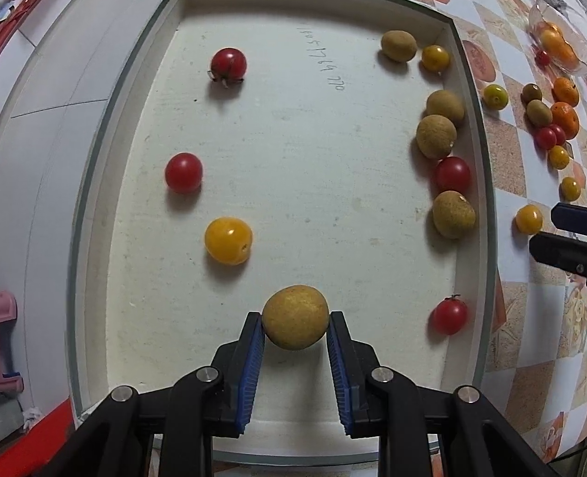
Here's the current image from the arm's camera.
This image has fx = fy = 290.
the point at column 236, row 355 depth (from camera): 9 centimeters
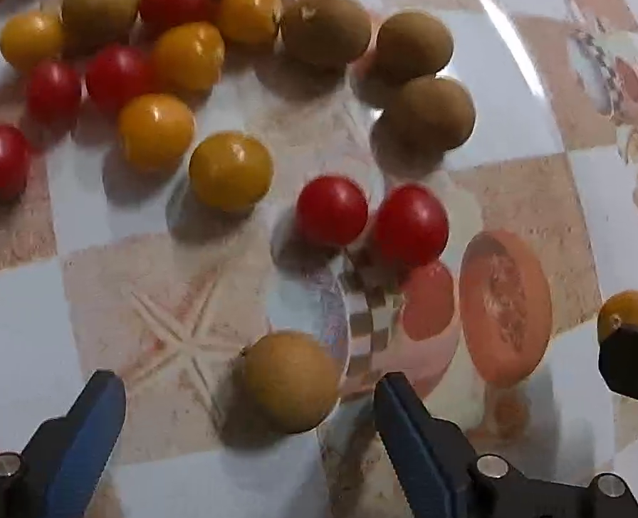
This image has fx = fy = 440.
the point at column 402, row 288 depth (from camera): 13 centimeters
